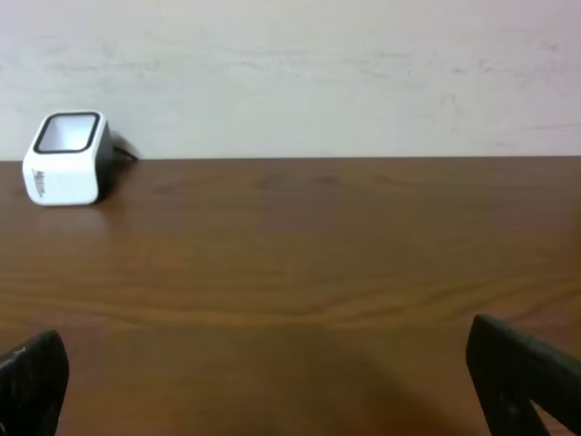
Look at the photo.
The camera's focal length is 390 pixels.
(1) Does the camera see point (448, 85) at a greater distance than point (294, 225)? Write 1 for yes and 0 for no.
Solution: 1
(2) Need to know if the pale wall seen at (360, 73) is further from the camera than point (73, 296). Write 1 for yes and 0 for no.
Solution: 1
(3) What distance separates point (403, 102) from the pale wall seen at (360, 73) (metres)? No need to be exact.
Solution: 0.08
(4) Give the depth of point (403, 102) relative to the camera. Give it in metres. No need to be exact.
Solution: 0.58
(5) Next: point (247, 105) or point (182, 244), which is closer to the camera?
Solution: point (182, 244)
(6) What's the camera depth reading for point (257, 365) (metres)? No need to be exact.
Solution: 0.28
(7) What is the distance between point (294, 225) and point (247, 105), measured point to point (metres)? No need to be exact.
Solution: 0.22
